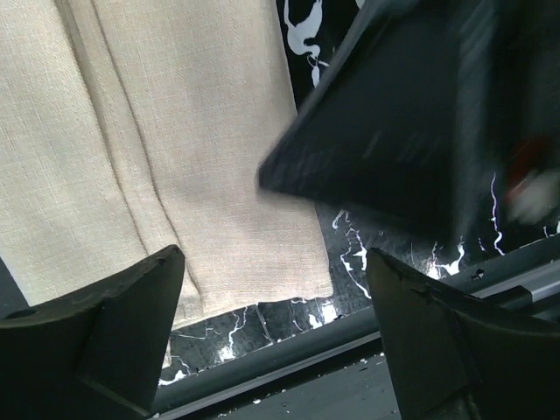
Prompt: How much left-right adjustment before the fingers are lined up with the large plain beige woven napkin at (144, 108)?
Response: 69 mm to the left

Prompt: If we only count the gripper's forward direction, how far is the large plain beige woven napkin from the fingertips?
Response: 71 mm

